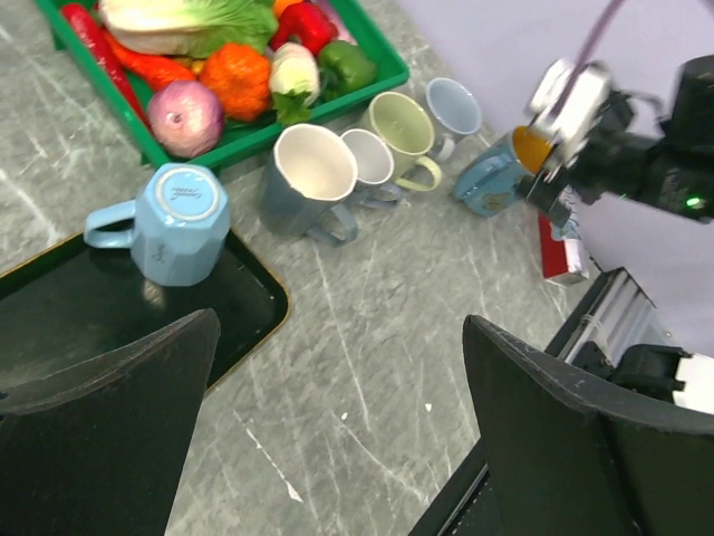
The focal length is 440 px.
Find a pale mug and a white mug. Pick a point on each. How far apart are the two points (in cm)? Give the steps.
Pale mug: at (395, 117), depth ≈ 54.8 cm
White mug: at (454, 111), depth ≈ 58.4 cm
Difference across the image ≈ 8.6 cm
Depth difference = 58.4 - 54.8 = 3.6 cm
Total distance = √(difference across the image² + depth difference²) = √(8.6² + 3.6²) = 9.3 cm
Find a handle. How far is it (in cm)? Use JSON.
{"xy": [97, 239], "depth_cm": 38.2}
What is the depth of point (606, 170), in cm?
39.7
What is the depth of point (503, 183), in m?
0.574
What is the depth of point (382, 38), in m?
0.596
